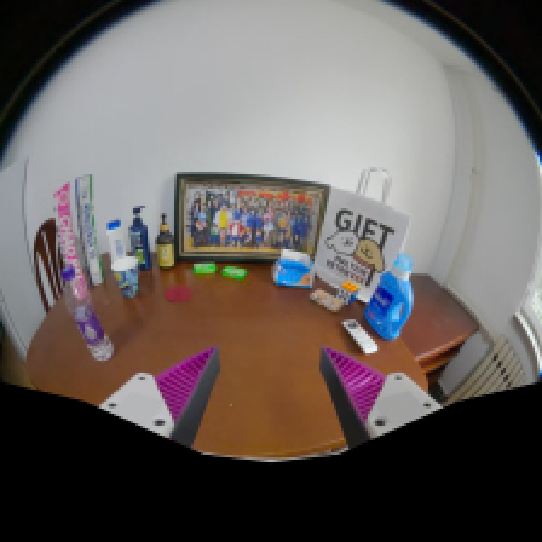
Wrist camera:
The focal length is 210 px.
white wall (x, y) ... (267, 97)
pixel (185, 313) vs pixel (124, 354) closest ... pixel (124, 354)
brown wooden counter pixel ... (243, 339)
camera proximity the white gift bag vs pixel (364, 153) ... white gift bag
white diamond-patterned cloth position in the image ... no white diamond-patterned cloth in view
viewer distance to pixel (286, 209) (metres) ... 0.806
